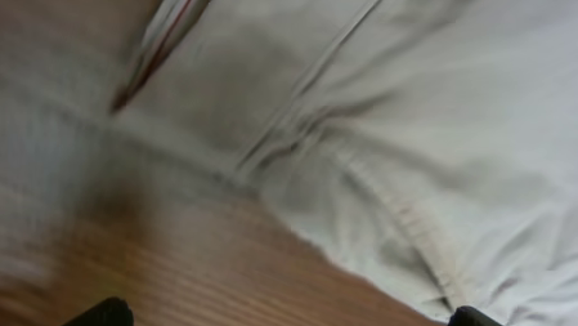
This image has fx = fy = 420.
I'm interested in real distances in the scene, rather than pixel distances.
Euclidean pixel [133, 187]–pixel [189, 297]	0.07 m
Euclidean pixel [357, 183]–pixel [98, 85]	0.11 m
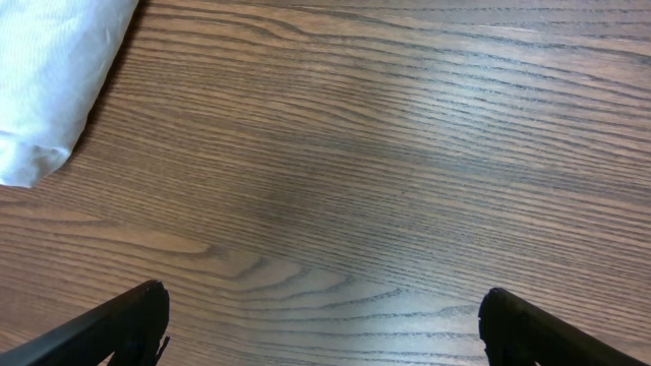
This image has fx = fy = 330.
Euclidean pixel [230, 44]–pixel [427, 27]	0.12 m
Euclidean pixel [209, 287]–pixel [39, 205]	0.15 m
